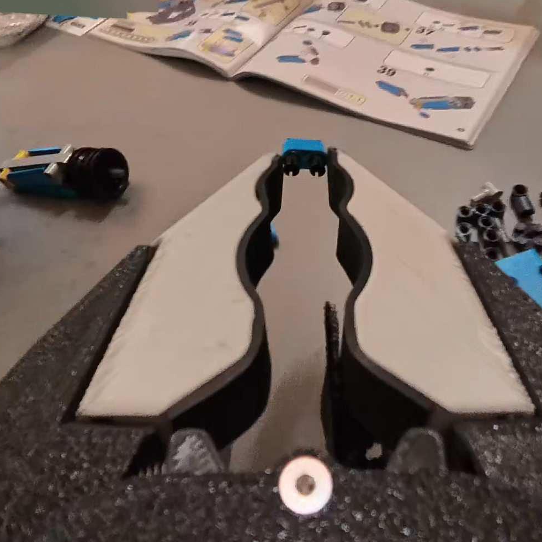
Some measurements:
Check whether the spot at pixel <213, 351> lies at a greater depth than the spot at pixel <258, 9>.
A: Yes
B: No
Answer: B
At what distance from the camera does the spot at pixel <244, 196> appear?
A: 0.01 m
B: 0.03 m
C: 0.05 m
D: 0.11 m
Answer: D
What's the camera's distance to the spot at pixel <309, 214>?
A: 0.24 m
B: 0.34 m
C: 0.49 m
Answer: A
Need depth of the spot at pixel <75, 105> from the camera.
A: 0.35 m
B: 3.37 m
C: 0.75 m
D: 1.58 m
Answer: A
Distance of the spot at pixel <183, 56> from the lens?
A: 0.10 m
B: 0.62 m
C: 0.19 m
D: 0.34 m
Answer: D
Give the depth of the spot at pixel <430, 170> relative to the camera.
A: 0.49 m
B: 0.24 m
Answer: B
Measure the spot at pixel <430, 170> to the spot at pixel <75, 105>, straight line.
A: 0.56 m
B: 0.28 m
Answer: B
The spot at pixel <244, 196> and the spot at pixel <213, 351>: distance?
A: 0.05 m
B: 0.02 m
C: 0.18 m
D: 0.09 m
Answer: A
